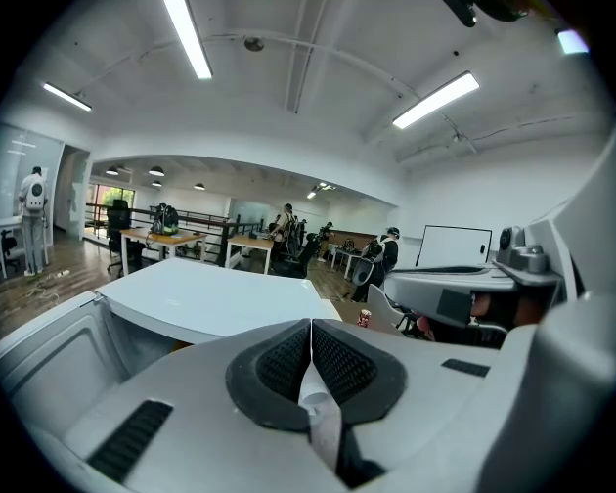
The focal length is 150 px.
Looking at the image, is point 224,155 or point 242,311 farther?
point 224,155

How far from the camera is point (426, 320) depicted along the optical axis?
97mm

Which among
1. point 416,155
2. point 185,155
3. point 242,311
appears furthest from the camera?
point 416,155

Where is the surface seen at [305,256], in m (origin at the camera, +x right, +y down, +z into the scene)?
(-0.043, 0.179, 2.558)

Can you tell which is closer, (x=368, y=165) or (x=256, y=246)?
(x=256, y=246)

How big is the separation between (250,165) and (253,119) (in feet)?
2.953

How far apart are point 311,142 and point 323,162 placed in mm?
462

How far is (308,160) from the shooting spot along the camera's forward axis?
8.330 ft

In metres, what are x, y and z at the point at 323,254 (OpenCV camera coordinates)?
(0.529, 0.291, 5.121)

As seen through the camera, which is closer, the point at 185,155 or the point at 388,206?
the point at 185,155

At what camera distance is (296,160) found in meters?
2.496

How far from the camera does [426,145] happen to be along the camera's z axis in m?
2.062

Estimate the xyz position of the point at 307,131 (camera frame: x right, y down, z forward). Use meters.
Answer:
(-0.013, -2.205, 2.414)

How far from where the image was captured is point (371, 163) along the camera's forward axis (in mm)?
2793

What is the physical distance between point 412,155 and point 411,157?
7.7cm

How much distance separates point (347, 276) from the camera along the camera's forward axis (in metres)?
4.094

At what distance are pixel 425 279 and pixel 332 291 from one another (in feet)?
10.022

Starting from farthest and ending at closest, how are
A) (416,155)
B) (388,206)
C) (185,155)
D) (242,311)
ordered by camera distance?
1. (388,206)
2. (416,155)
3. (185,155)
4. (242,311)

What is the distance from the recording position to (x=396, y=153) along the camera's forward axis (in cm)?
282.5

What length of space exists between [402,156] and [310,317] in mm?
3926

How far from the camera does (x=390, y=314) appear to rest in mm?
1150

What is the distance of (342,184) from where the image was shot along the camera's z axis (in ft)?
9.032

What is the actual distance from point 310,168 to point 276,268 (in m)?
1.916
